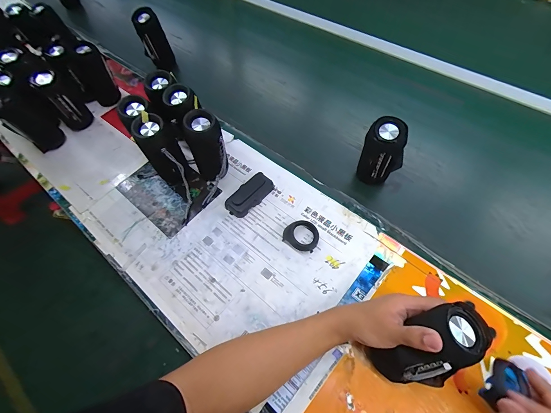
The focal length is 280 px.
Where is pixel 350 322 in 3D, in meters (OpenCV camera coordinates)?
(0.104, 0.160, 0.389)

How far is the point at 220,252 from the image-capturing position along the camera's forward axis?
541 mm

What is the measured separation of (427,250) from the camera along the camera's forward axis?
510 mm

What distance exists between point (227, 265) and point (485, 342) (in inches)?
15.32

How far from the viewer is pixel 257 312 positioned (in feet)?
1.58

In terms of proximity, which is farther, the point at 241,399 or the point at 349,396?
the point at 349,396

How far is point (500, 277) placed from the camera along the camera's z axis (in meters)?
0.57

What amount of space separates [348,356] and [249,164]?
0.43 meters

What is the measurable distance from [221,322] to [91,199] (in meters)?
0.41

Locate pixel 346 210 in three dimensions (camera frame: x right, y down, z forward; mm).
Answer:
(140, 8, 561)

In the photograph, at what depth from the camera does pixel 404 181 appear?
589 millimetres

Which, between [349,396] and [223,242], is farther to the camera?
[223,242]

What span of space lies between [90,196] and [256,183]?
1.234 ft

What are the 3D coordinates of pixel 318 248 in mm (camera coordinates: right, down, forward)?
(80, 79, 526)

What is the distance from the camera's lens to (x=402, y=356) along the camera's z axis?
0.36 meters

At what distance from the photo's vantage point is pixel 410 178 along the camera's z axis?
1.915 ft

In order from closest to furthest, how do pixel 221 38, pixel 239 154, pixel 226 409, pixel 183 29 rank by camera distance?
pixel 226 409 → pixel 239 154 → pixel 183 29 → pixel 221 38

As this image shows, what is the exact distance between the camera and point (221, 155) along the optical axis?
56.3 centimetres

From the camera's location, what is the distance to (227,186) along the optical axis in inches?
24.15

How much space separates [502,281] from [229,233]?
21.80 inches

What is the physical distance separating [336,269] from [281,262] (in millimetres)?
100

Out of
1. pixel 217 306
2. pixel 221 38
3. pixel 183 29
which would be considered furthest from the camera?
pixel 221 38

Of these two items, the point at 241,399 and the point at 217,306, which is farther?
the point at 217,306
